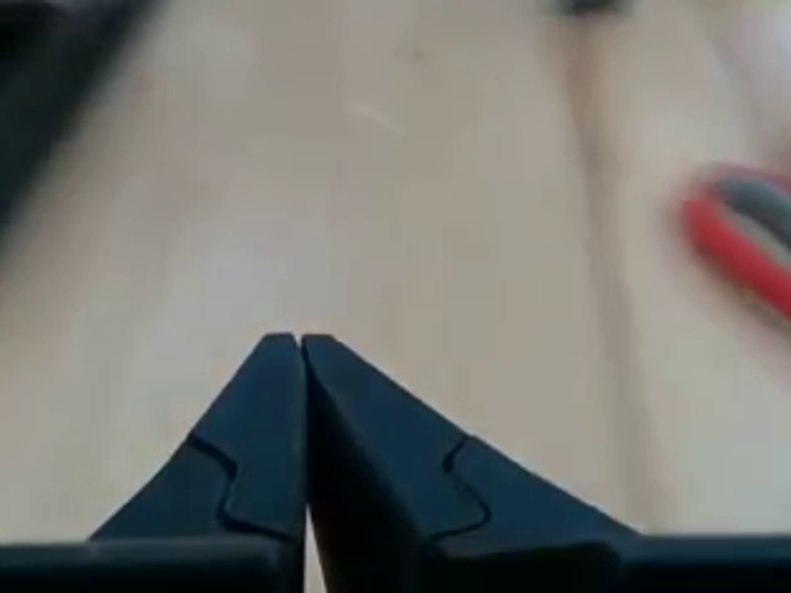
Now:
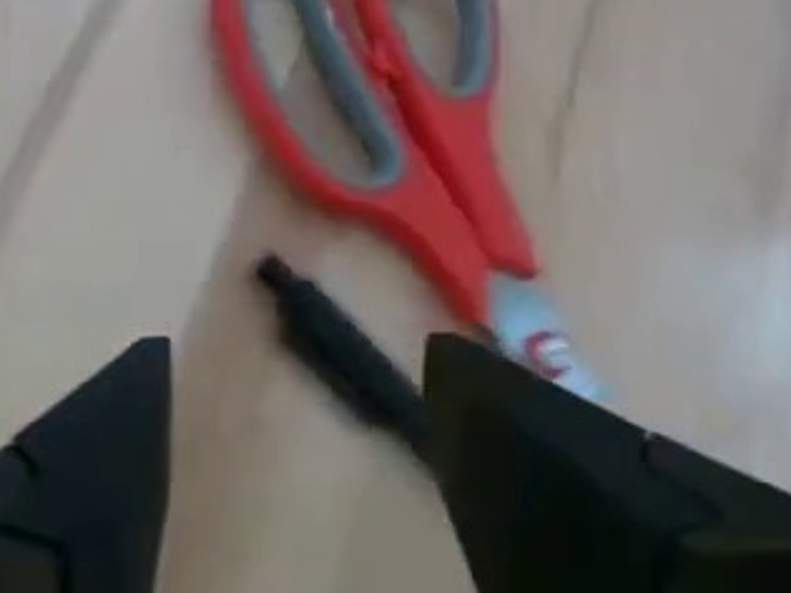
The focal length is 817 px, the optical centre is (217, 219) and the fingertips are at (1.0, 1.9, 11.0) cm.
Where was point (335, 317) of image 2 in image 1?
out of view
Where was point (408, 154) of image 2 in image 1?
out of view
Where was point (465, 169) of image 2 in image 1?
out of view
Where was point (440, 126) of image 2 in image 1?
out of view
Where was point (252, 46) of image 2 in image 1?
[774, 264]
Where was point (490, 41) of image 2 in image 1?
out of view
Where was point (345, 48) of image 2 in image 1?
out of view
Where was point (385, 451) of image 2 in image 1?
out of view
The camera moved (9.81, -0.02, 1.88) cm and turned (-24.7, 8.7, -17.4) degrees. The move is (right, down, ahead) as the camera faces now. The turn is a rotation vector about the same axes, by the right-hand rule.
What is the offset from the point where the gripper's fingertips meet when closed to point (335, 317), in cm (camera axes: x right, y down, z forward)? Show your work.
Match in image 1: out of view, so can't triangulate
Estimated depth ≈ 17.4 cm
Right of the camera = (x - centre x) × depth / focal length = (335 - 217) × 17.4 / 817 = 2.5 cm
Down from the camera = (y - centre y) × depth / focal length = (317 - 219) × 17.4 / 817 = 2.1 cm
Offset = (right, down, depth) - fingertips = (2.5, 2.1, 17.4) - (1.0, 1.9, 11.0) = (1.5, 0.2, 6.4) cm
Would closing now pinch that exact spot? no
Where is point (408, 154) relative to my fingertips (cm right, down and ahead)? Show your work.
Match in image 1: out of view, so can't triangulate
Estimated depth ≈ 18.5 cm
Right of the camera = (x - centre x) × depth / focal length = (408 - 217) × 18.5 / 817 = 4.3 cm
Down from the camera = (y - centre y) × depth / focal length = (154 - 219) × 18.5 / 817 = -1.5 cm
Offset = (right, down, depth) - fingertips = (4.3, -1.5, 18.5) - (1.0, 1.9, 11.0) = (3.3, -3.4, 7.5) cm
Would closing now pinch that exact spot? no
